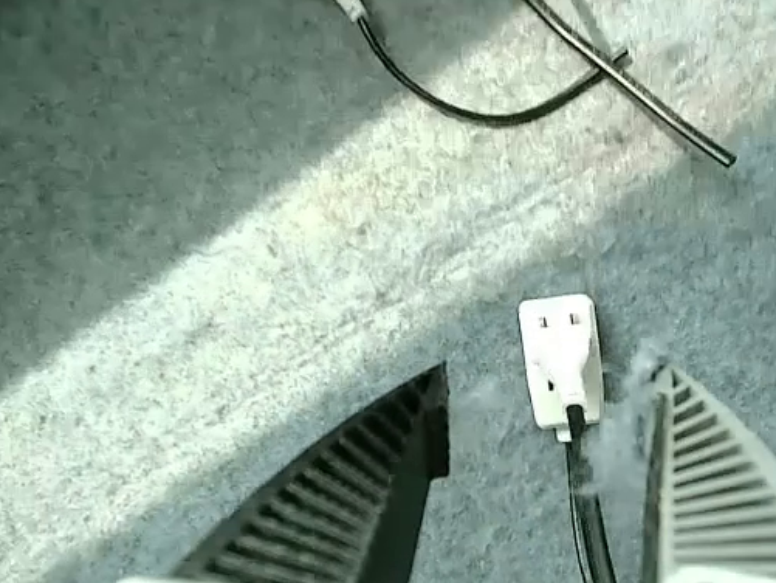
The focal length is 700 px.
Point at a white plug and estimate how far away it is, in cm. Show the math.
Location: (558, 326)
Edge pixels: (527, 373), (600, 364)
Size in the image = √((600 − 527)² + (373 − 364)²) = 74 px
Actual size ≈ 3.0 cm
Distance = focal length × actual size / size in the image = 700 × 3.0 / 74 = 28.4 cm
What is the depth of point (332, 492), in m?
0.10
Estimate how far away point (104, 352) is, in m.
0.30
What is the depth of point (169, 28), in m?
0.29
